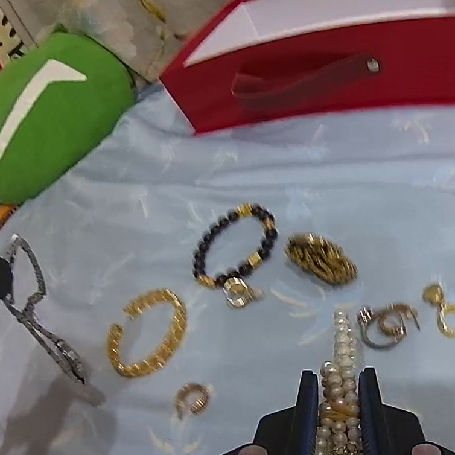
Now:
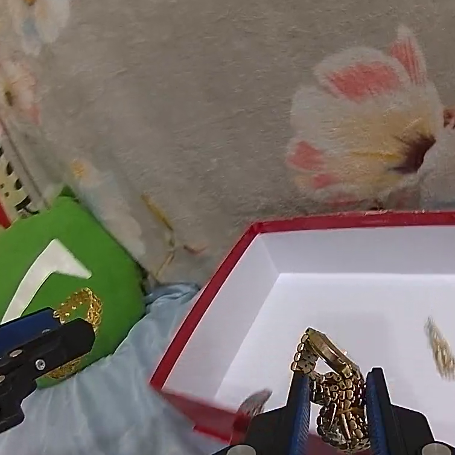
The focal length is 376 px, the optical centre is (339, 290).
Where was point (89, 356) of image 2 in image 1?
[82, 148]
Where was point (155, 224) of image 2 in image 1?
[148, 21]
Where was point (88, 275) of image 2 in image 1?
[83, 78]
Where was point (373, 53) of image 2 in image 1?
out of view
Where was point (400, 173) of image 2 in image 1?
out of view
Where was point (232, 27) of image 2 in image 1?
out of view
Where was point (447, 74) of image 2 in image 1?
out of view
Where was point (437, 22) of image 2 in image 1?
out of view
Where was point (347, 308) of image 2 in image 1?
hidden
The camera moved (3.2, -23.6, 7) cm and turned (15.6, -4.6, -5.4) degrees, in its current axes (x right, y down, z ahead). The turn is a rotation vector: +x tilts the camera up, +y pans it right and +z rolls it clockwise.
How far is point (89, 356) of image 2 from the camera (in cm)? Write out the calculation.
In image 1: (82, 148)
Lens distortion: too large to triangulate
Depth by eye ≈ 49.6 cm
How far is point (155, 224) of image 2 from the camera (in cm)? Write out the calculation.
In image 1: (148, 21)
Lens distortion: too large to triangulate
Depth by eye ≈ 50.0 cm
